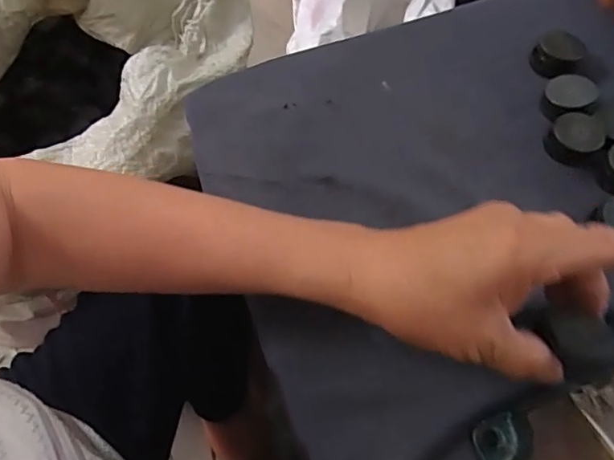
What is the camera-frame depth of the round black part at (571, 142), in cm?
39.3
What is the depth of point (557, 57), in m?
0.418
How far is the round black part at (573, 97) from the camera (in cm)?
40.7
